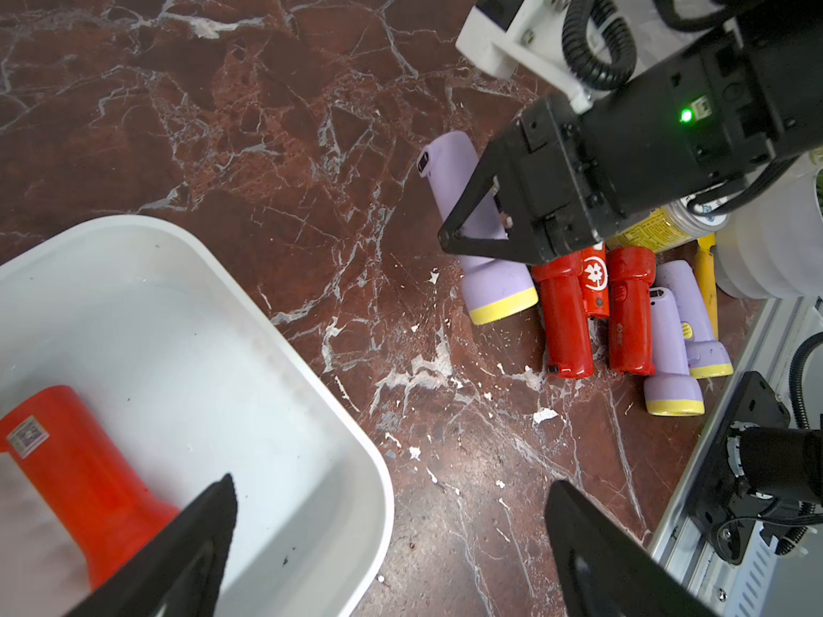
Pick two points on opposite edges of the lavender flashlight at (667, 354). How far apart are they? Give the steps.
Real size: about 12.2 cm
Edges: (658, 287), (676, 416)
Size in pixels = sqrt((676 - 658)^2 + (416 - 287)^2) = 130 px
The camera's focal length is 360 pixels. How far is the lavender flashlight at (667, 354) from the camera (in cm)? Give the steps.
Depth = focal length * real size / size in pixels = 360 * 12.2 / 130 = 33.8 cm
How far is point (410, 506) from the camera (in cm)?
27.7
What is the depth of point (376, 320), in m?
0.306
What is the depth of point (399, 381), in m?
0.299
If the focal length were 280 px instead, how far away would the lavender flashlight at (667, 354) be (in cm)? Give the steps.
Depth = focal length * real size / size in pixels = 280 * 12.2 / 130 = 26.3 cm
